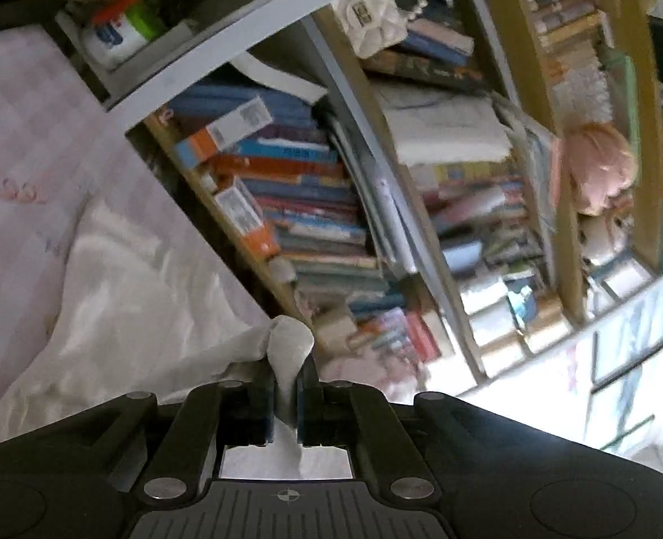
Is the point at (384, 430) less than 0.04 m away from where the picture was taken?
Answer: no
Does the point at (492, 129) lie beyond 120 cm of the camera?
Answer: no
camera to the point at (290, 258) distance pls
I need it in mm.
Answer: It's 780 mm away.
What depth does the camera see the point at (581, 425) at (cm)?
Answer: Somewhere near 197.0 cm.
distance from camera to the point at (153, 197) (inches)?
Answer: About 20.4 in.
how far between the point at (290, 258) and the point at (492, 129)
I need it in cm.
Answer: They're about 42.6 cm apart.
